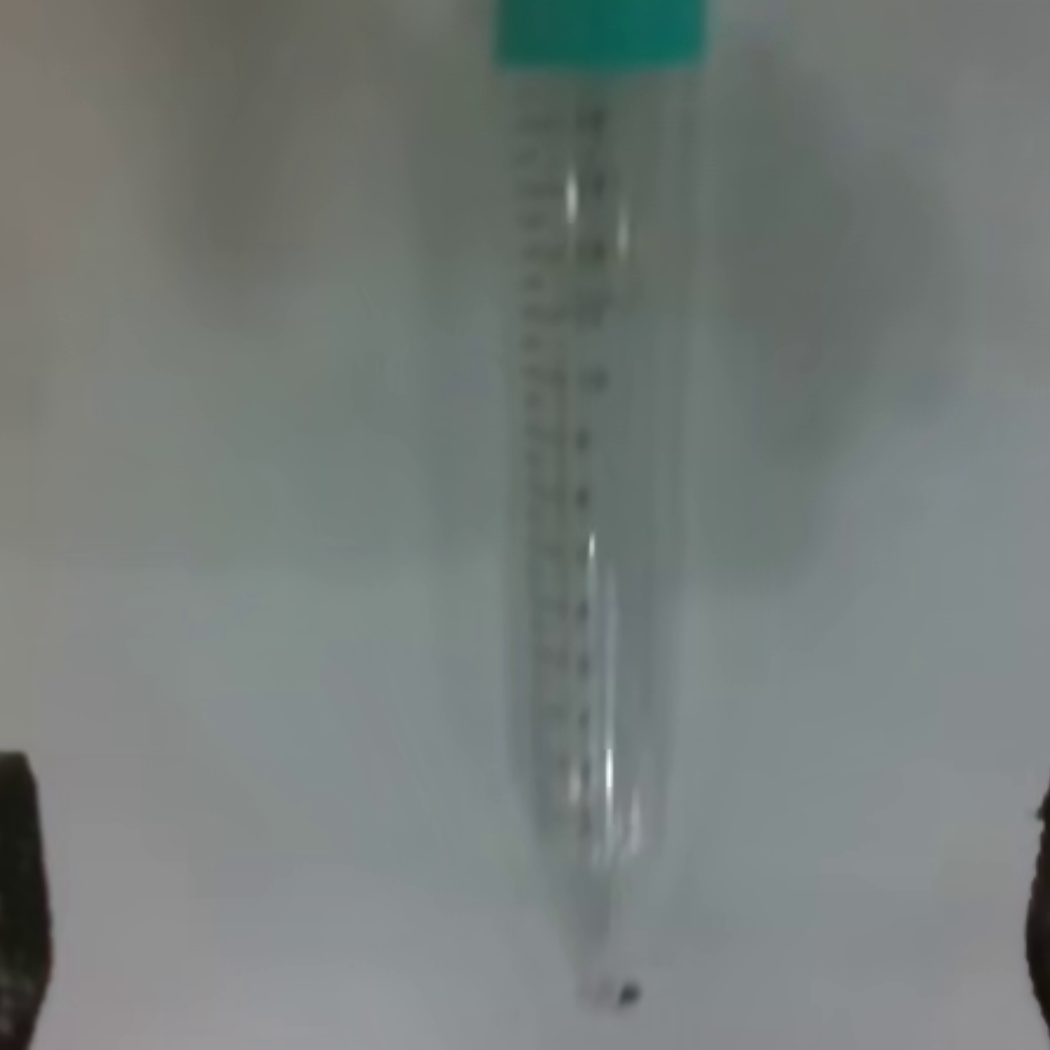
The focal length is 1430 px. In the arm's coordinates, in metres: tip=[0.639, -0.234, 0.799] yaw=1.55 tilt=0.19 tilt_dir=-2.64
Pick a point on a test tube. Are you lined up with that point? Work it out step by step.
Test tube: pixel (595, 510)
Where the gripper would land: (541, 631)
Error right in the picture ~ 0.007 m
Error up in the picture ~ 0.015 m
Picture right, in the arm's axes = (cos(yaw), sin(yaw)) = (cos(1.55), sin(1.55)) = (0.021, 1.000)
Picture up, in the arm's axes = (-sin(yaw), cos(yaw)) = (-1.000, 0.021)
Move = error right * picture right + error up * picture up = 0.007 * (0.021, 1.000) + 0.015 * (-1.000, 0.021) = (-0.015, 0.007) m
Goal = tip + move = (0.639, -0.234) + (-0.015, 0.007) = (0.624, -0.227) m
Distance to move = sqrt((-0.015)**2 + 0.007**2) = 0.017 m
Lined up (within 0.02 m)? 0.017 < 0.02, so yes
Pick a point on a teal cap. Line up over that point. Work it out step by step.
Teal cap: pixel (602, 5)
Where the gripper would land: (541, 631)
Error right in the picture ~ 0.006 m
Error up in the picture ~ 0.072 m
Picture right, in the arm's axes = (cos(yaw), sin(yaw)) = (cos(1.55), sin(1.55)) = (0.021, 1.000)
Picture up, in the arm's axes = (-sin(yaw), cos(yaw)) = (-1.000, 0.021)
Move = error right * picture right + error up * picture up = 0.006 * (0.021, 1.000) + 0.072 * (-1.000, 0.021) = (-0.072, 0.008) m
Goal = tip + move = (0.639, -0.234) + (-0.072, 0.008) = (0.567, -0.226) m
Distance to move = sqrt((-0.072)**2 + 0.008**2) = 0.072 m
Lined up to begin with (within 0.02 m)? 0.072 >= 0.02, so no
